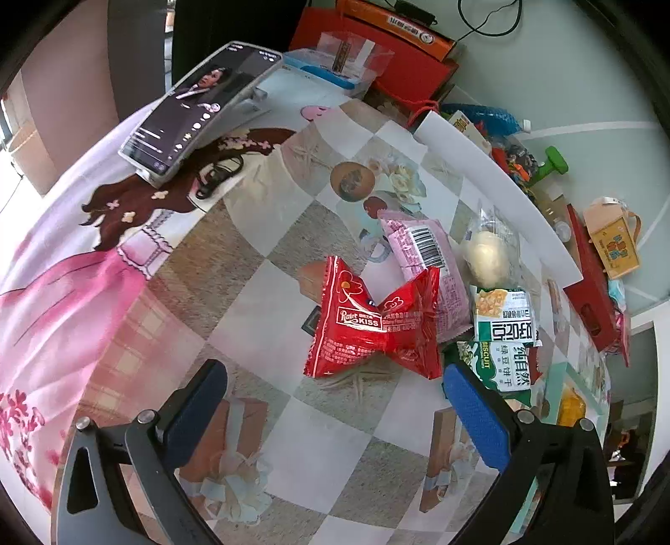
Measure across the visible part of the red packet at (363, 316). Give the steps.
Actual span ≈ 6.9 cm
Endpoints: (320, 316), (435, 318)
Apparent span = √((435 − 320)² + (318 − 316)²) = 115 px
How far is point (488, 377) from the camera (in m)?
0.155
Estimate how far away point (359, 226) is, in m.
0.205
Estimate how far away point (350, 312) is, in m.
0.135
